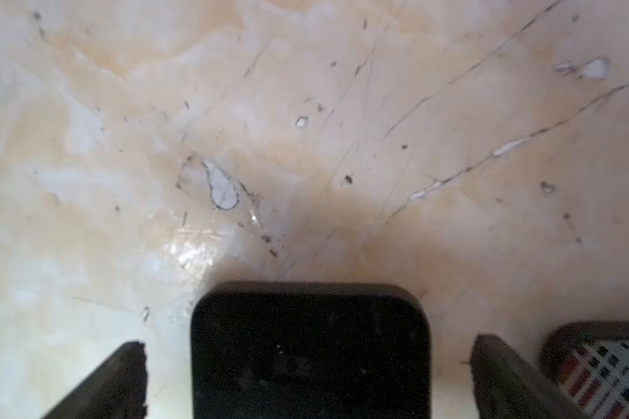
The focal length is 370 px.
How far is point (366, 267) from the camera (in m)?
0.116
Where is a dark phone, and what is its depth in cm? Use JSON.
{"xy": [309, 357], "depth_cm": 10.7}
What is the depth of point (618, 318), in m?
0.110
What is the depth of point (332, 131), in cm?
11.6
